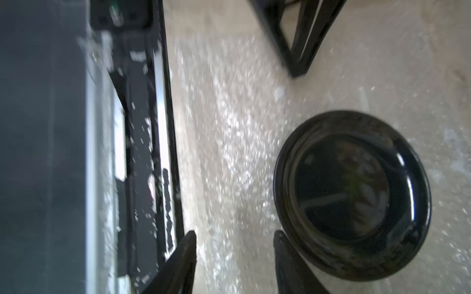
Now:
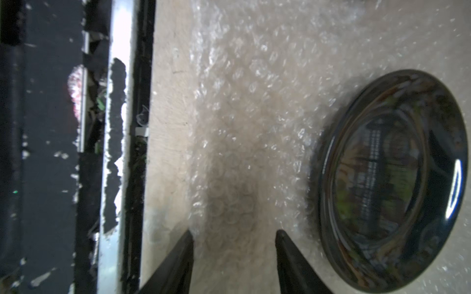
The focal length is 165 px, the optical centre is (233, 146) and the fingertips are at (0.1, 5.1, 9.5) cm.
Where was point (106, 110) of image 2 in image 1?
[162, 191]
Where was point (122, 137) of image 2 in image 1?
[170, 201]
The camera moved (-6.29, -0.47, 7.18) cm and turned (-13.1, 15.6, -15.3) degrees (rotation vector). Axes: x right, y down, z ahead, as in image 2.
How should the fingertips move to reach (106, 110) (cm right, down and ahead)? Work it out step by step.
Match in image 1: (162, 191)
Lens distortion: small, but non-square pixels can throw off triangulation
Estimated depth ≈ 7.9 cm
Right of the camera = (x - centre x) × depth / focal length = (106 - 233) × 7.9 / 165 = -6.1 cm
Down from the camera = (y - centre y) × depth / focal length = (110 - 146) × 7.9 / 165 = -1.7 cm
From the fingertips = (right, down, depth) - fingertips = (-6.1, -1.7, 7.9) - (0.1, 5.1, 9.5) = (-6.2, -6.8, -1.6) cm
Between the fingers? no
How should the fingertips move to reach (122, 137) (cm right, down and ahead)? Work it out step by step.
Match in image 1: (170, 201)
Lens distortion: small
With the camera's turn undone = (170, 201) rotated by (13.1, -15.6, 15.3) degrees = (106, 140)
Shift in x = 106 - 122 = -16 px
Pixels from centre = 106 - 233 = -127 px
Depth = (focal length × move right - pixels from centre × move ahead) / shift = (165 × (-6.29) - (-127) × 7.18) / (-16) = (-1037.85 - (-911.86)) / (-16) = -125.99 / (-16) = 7.9 cm
Right of the camera = (x - centre x) × depth / focal length = (122 - 233) × 7.9 / 165 = -5.3 cm
Down from the camera = (y - centre y) × depth / focal length = (137 - 146) × 7.9 / 165 = -0.4 cm
From the fingertips = (right, down, depth) - fingertips = (-5.3, -0.4, 7.9) - (0.1, 5.1, 9.5) = (-5.4, -5.5, -1.6) cm
Between the fingers? no
